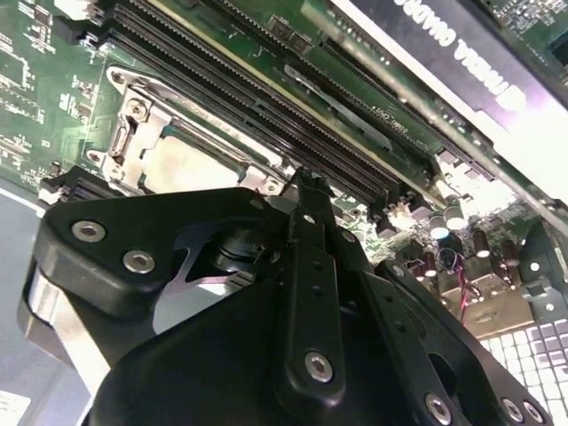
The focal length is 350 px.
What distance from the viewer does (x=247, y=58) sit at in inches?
3.97

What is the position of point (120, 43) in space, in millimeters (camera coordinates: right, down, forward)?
(-61, -64, 132)

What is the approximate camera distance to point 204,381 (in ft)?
0.19

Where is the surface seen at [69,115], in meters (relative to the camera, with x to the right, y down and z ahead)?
(-0.102, -0.046, 0.168)

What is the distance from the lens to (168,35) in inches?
5.05

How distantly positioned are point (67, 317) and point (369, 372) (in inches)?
2.44

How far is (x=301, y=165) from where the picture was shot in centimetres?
16.1

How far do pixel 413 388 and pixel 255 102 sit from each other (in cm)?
11.5

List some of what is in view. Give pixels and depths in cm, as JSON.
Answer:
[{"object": "cpu", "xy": [178, 163], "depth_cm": 16.7}]

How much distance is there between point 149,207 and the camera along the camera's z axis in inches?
3.41

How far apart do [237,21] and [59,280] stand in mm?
97

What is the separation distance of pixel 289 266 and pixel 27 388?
0.17m

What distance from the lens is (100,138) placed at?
175mm

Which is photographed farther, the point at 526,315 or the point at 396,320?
the point at 526,315

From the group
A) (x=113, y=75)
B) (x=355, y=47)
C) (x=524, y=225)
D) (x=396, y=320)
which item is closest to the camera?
(x=355, y=47)

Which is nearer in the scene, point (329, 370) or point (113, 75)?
point (329, 370)

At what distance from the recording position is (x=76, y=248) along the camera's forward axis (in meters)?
0.07

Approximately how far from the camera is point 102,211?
77 millimetres
